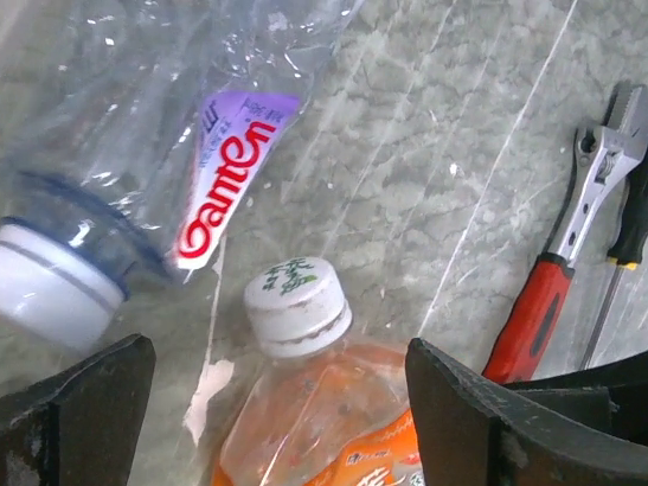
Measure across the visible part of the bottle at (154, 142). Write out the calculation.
True size ≈ 6.0 cm
Edges: (51, 79), (242, 196)
Size in the image = √((242 − 51)² + (196 − 79)²) = 224 px
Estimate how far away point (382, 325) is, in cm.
23.6
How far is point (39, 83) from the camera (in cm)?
13.4
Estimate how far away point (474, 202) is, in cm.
25.6
